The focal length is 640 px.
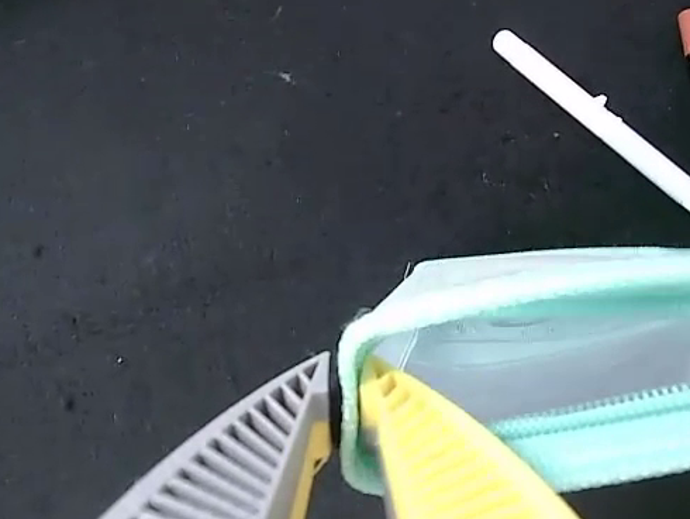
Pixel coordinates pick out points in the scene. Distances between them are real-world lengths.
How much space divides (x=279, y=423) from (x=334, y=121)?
239mm

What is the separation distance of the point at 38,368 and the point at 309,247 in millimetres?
149

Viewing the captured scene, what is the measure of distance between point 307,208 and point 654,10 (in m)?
0.20

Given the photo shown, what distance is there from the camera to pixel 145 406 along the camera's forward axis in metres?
0.31

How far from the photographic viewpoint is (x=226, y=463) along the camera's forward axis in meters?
0.10

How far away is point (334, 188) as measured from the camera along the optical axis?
31.9cm

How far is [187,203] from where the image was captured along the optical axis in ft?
1.08

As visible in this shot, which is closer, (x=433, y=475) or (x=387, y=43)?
(x=433, y=475)

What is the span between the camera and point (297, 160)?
325 mm

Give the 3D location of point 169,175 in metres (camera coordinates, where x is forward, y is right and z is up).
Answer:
(0.334, -0.090, 0.043)

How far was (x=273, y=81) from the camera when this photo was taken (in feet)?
1.10

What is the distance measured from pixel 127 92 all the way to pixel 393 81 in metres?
0.14

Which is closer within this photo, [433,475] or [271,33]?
[433,475]

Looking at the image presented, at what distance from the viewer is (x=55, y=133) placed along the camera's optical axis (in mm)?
350

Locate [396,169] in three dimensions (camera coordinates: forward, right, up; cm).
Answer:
(31.6, 2.5, 4.4)

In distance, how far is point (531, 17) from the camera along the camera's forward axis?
31.9 centimetres

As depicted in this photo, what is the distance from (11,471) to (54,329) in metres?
0.07

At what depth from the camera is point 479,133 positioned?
312 millimetres

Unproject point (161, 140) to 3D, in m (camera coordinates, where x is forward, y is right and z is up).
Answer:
(0.339, -0.095, 0.062)

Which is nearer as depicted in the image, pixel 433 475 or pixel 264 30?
pixel 433 475

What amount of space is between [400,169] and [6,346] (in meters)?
0.22
